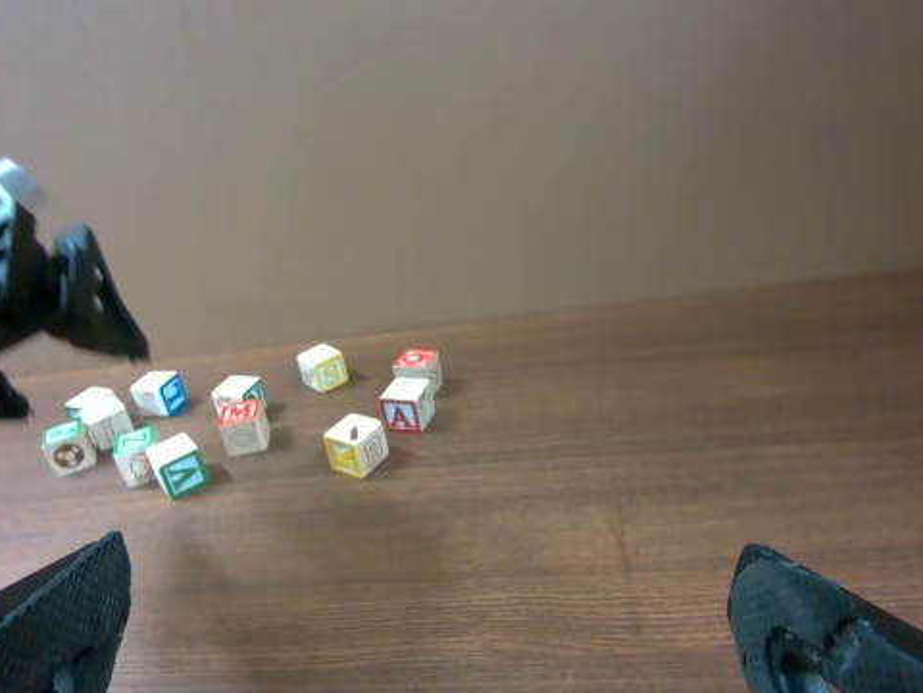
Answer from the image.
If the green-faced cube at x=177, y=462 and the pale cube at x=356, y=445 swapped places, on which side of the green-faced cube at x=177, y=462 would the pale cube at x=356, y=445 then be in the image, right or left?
left
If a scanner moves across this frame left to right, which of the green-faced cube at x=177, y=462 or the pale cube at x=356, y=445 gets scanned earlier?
the green-faced cube
